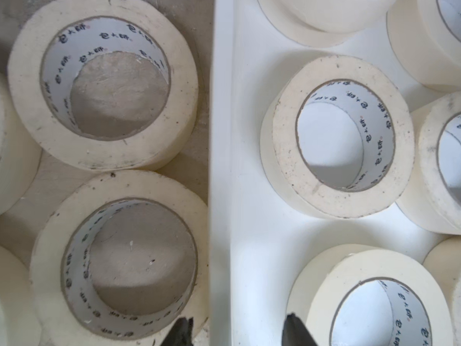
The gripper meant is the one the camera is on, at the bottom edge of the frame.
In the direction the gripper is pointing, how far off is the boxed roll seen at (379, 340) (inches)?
Roughly 3.0 inches ahead of the tips.
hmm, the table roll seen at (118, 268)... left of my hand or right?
Left, that's it.
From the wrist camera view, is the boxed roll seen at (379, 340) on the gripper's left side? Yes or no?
no
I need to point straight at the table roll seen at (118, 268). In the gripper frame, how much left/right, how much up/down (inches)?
Go 3.6 inches to the left and 1.9 inches down.
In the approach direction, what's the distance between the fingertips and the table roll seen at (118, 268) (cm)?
8.3 centimetres ahead.
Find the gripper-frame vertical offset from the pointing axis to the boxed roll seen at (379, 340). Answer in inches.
For the arm to point straight at the boxed roll seen at (379, 340), its up/down shift in the gripper frame is 4.6 inches down.
